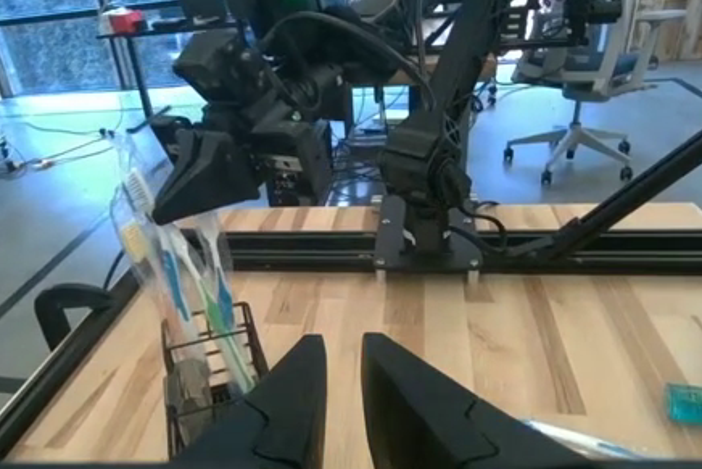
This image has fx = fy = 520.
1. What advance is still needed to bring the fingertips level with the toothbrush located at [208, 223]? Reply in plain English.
12.1 inches more.
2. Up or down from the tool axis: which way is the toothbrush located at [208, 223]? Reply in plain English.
The gripper should go down.
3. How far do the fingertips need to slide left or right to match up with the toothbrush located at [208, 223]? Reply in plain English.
Best guess: 3.3 inches left.
